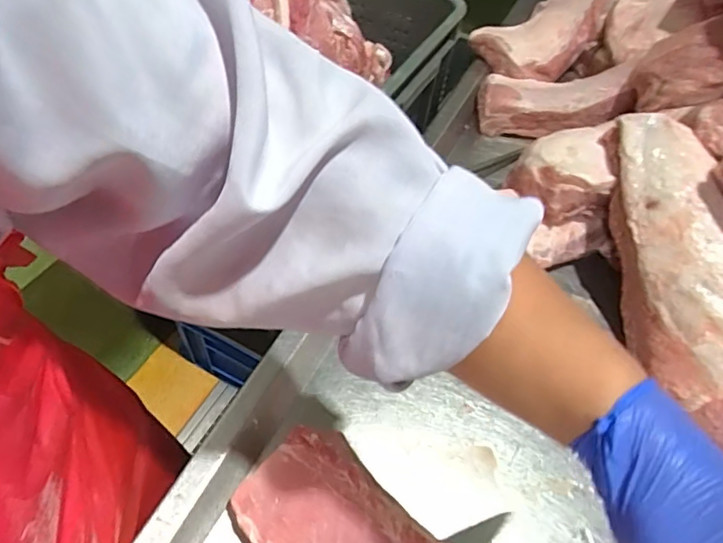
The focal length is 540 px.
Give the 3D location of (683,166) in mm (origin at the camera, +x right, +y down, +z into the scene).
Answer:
(384, -125, 641)

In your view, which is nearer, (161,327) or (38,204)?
(38,204)

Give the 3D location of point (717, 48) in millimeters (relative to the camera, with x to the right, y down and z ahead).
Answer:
(506, -317, 762)

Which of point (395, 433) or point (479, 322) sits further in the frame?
point (395, 433)

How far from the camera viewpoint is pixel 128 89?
0.208 meters

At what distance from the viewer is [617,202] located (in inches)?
26.36

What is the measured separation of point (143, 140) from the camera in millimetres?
215

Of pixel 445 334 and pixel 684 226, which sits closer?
pixel 445 334

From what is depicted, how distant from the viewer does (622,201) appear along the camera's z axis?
660mm

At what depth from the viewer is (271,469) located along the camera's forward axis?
18.93 inches

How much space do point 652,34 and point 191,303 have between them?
0.983m

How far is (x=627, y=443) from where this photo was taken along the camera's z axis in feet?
0.693

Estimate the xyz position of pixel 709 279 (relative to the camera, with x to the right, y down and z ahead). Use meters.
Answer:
(0.384, 0.009, 0.593)

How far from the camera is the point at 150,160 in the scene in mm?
220

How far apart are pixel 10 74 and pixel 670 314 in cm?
63.4

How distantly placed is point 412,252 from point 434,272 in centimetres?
1.4

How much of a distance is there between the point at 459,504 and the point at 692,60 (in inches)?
27.68

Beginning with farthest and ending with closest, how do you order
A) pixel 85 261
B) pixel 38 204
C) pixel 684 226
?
pixel 684 226 → pixel 85 261 → pixel 38 204

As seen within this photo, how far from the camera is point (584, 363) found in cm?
22.2

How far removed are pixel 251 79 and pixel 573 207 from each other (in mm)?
547

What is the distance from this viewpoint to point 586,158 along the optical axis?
0.680 meters

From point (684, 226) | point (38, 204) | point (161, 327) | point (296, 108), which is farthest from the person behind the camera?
point (161, 327)

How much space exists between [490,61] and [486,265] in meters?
0.857
